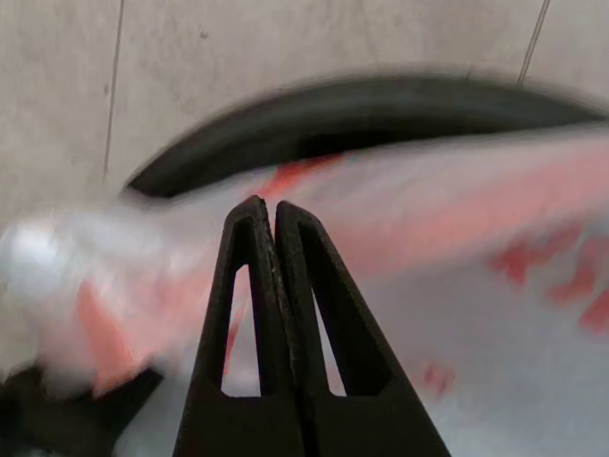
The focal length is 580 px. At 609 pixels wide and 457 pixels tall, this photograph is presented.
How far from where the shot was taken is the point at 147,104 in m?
0.465

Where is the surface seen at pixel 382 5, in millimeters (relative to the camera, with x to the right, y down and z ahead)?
(51, -150, 399)

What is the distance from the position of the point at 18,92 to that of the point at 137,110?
12.8 cm

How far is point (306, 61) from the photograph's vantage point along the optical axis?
42.2cm

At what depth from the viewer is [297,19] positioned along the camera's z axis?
0.417 metres

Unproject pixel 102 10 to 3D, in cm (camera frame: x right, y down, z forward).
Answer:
(-16.6, -18.0, 45.6)

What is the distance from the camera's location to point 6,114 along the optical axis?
50.7 cm

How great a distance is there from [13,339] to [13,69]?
0.921ft

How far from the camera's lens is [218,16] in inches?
16.98

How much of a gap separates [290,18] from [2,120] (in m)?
0.294

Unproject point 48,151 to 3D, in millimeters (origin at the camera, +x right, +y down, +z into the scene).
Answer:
(-237, -71, 504)

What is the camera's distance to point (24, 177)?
1.700 feet

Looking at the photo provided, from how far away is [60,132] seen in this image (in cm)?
49.5

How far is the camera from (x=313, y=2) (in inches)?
16.18

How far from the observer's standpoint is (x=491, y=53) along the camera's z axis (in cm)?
38.8
